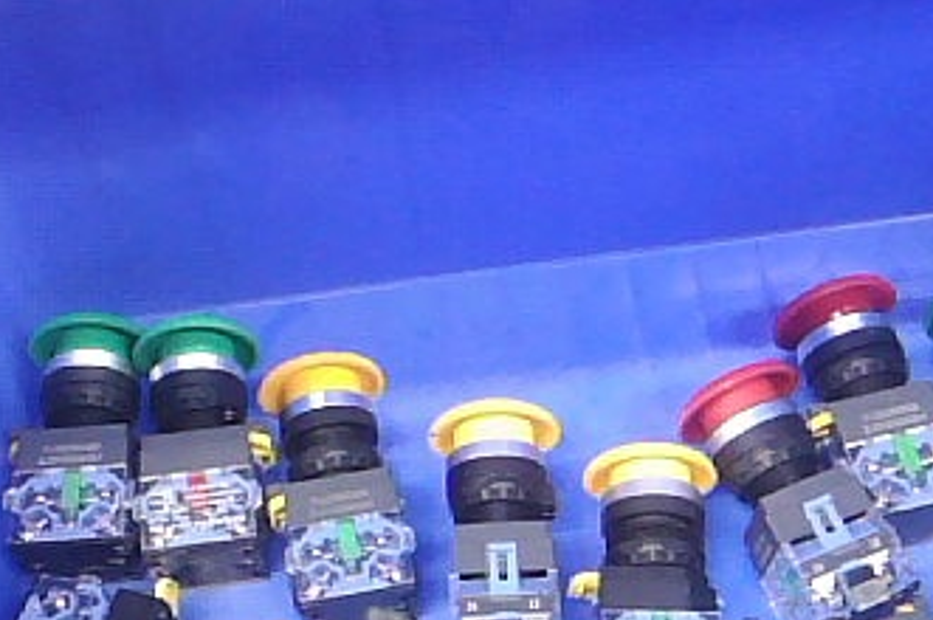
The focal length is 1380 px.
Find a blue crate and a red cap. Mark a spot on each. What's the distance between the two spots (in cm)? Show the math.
Blue crate: at (522, 125), depth ≈ 40.8 cm
Red cap: at (861, 294), depth ≈ 41.0 cm
Gap across the image ≈ 11.2 cm
Depth gap = 41.0 − 40.8 = 0.2 cm
Total distance = √(gap across the image² + depth gap²) = √(11.2² + 0.2²) = 11.2 cm
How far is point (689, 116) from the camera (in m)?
0.41
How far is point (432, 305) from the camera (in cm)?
45.7
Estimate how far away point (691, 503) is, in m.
0.39
